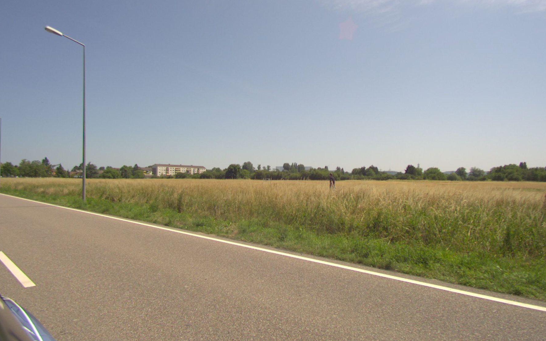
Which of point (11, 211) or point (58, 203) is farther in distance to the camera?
point (58, 203)

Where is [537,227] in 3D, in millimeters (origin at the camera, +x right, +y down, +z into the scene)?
(4507, 940, 5204)

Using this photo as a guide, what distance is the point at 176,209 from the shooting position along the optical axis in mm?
11812

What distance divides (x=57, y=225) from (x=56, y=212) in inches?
178

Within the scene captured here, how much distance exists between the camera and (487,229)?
5917 mm

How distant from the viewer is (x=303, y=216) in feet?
27.4

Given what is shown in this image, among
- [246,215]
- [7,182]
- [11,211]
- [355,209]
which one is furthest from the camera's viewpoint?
[7,182]

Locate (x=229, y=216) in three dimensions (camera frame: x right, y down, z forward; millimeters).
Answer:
(-1374, 1404, 9523)

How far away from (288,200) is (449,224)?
5012 millimetres

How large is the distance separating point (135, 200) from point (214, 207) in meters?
6.77

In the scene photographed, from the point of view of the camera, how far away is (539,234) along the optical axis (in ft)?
17.7

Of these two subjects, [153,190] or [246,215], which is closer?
[246,215]

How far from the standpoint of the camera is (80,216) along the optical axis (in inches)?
461

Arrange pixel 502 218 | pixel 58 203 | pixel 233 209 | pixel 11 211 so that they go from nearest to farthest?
pixel 502 218, pixel 233 209, pixel 11 211, pixel 58 203

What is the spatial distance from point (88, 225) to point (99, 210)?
4.31 meters

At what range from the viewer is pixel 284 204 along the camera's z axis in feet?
31.5

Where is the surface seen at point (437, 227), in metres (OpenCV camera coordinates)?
(3.19, 1.08, 5.90)

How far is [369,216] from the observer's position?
7652mm

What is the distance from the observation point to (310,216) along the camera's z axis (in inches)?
311

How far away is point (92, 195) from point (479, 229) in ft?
66.9

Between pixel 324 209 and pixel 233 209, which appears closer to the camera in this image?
pixel 324 209

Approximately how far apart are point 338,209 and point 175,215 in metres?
5.98

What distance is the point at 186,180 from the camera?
1575 cm
